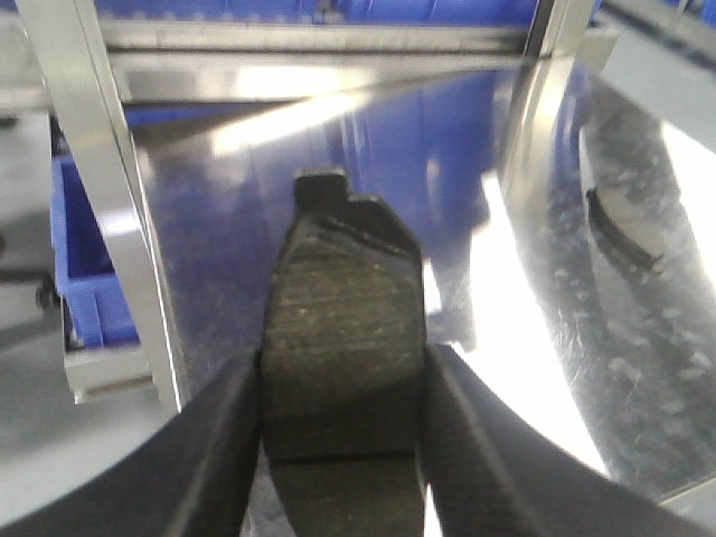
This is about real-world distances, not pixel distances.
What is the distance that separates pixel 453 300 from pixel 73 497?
1.343ft

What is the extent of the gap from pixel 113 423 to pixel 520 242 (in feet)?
3.255

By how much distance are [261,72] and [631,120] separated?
453 millimetres

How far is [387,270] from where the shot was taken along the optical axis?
0.107 meters

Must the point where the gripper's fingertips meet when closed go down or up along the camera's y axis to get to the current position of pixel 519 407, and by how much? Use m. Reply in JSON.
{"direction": "down", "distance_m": 0.083}

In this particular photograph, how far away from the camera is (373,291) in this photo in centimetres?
10.7

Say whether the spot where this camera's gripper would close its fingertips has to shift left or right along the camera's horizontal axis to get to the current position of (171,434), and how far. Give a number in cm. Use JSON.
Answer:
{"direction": "left", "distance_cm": 2.7}

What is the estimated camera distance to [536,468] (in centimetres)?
7.4

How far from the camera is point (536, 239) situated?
1.693ft

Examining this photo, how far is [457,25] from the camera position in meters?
0.810

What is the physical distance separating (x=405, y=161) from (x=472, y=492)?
1.762 ft

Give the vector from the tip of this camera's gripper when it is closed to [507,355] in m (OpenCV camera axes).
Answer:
(0.122, 0.053, 0.297)

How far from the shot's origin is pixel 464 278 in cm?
47.5

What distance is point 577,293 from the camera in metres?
0.467

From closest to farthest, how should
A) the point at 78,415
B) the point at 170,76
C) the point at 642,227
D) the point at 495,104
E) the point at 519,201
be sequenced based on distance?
the point at 642,227, the point at 519,201, the point at 170,76, the point at 495,104, the point at 78,415

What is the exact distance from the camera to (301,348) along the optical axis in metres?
0.111

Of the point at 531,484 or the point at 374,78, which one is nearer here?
the point at 531,484

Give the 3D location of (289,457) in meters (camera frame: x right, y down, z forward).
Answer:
(-0.011, 0.042, 0.110)

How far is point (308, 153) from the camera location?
61.0 centimetres

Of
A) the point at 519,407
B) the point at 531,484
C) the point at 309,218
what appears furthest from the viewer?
the point at 519,407

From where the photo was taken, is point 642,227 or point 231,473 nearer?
point 231,473

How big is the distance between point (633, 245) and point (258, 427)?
1.578 ft

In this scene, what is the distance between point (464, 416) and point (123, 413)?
1.242 metres

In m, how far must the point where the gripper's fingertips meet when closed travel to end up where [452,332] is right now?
0.323

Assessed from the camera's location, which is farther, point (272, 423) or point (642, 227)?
point (642, 227)

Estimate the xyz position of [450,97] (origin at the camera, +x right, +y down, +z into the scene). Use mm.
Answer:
(135, -188, 711)

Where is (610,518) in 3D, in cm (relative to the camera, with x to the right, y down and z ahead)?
(2.9, 3.0, 6.2)
